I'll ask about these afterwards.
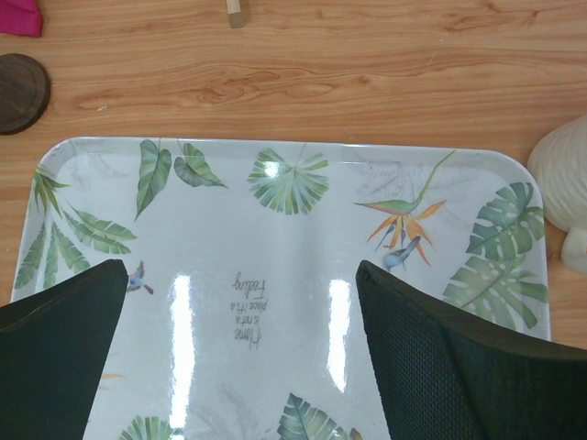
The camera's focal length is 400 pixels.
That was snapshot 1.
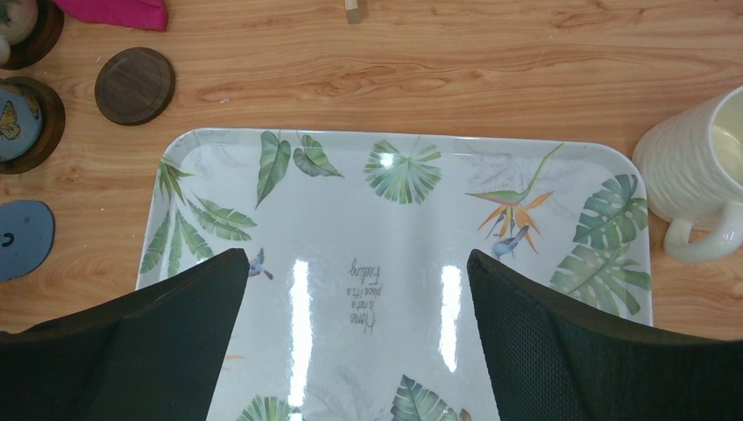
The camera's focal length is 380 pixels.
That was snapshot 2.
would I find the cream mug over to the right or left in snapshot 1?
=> Right.
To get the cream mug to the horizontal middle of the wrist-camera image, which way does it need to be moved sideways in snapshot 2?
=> Left.
